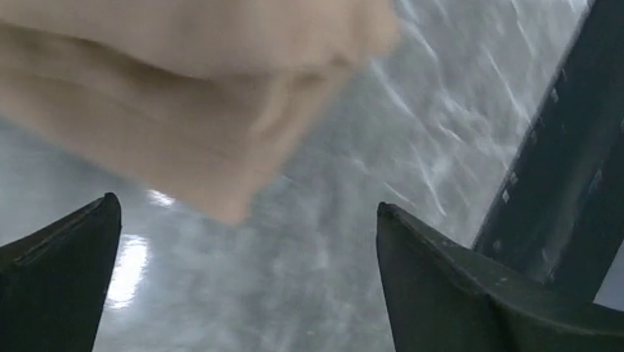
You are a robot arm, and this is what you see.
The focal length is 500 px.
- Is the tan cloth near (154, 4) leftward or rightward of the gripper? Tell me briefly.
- Left, no doubt.
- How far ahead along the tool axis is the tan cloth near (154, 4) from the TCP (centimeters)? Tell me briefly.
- Roughly 8.7cm ahead of the tips.
